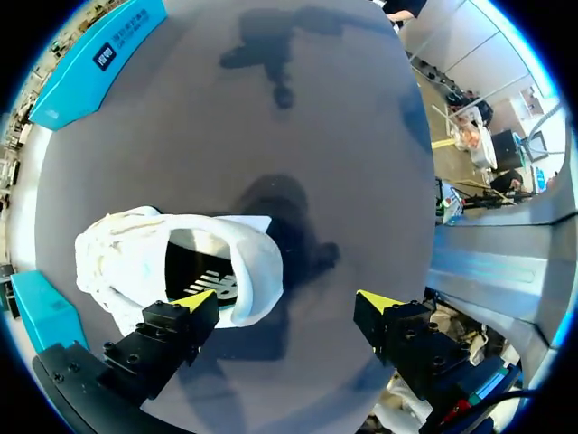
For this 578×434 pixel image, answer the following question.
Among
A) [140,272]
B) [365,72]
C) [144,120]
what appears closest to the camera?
[140,272]

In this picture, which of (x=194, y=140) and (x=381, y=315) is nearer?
(x=381, y=315)

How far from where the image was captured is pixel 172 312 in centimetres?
6.5

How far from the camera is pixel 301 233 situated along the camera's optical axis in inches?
8.44

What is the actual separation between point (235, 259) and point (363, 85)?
310mm

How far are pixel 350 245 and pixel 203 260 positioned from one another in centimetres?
16.5

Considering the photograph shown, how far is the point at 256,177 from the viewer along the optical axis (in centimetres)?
21.2

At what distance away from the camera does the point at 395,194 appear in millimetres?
228

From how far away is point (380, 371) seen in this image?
0.726ft

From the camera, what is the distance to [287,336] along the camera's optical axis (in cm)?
20.9

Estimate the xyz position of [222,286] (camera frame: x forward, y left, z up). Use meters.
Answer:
(0.157, 0.058, -0.058)

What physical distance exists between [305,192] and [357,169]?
7.4 cm

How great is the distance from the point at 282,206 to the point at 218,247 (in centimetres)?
8.4

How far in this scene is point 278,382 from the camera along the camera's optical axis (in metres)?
0.21

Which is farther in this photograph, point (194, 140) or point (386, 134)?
point (386, 134)

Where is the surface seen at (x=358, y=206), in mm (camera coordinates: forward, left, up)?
(222, -86, 18)

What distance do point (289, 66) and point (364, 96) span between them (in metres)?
0.12

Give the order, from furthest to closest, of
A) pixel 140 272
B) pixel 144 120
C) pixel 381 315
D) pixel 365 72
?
pixel 365 72, pixel 144 120, pixel 140 272, pixel 381 315

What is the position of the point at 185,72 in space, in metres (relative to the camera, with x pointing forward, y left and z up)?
(0.205, 0.165, 0.240)

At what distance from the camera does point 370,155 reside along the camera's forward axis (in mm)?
226

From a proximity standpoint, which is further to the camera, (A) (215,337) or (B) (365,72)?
(B) (365,72)

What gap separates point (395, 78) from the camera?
0.784 feet

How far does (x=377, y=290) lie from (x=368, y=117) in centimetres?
24.2
